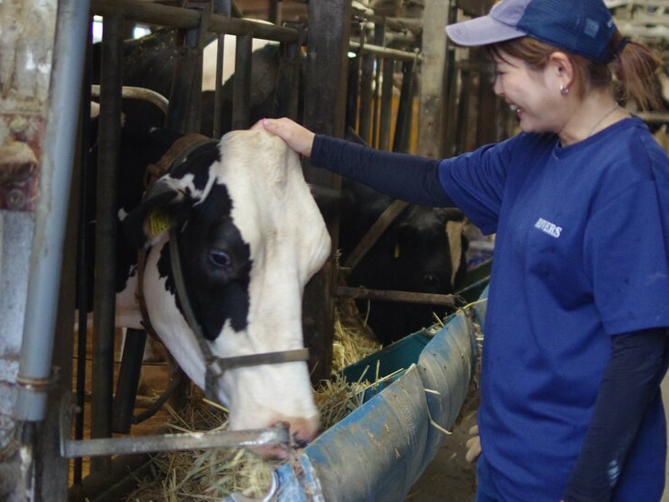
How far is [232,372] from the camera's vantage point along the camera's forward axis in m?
2.24

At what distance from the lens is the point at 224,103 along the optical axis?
4318 mm

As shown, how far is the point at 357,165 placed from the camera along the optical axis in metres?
2.50

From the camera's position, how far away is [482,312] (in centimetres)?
391

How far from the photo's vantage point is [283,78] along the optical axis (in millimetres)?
3991

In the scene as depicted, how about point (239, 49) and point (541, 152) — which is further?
point (239, 49)

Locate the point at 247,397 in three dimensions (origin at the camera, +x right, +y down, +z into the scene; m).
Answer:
(-0.21, 0.34, 2.21)

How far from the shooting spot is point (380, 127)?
17.1 feet

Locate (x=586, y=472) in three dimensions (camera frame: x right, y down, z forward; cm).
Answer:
(46, 40, 170)

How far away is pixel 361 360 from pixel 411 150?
2.84 meters

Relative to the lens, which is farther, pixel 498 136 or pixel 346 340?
pixel 498 136

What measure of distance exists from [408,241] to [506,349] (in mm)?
2521

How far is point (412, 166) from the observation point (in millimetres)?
2500

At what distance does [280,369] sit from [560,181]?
80 centimetres

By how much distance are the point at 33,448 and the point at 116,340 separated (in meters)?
3.12

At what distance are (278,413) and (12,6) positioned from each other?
1060mm

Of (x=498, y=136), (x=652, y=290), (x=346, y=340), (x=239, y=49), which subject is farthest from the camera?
(x=498, y=136)

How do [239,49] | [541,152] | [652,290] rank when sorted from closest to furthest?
[652,290]
[541,152]
[239,49]

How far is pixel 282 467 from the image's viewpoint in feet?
6.27

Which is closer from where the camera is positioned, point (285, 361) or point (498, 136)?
point (285, 361)

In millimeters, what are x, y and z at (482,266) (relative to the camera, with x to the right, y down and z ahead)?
(839, 89, 5244)

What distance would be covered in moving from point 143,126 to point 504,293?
127cm

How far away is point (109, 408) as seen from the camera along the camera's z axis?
2509 millimetres
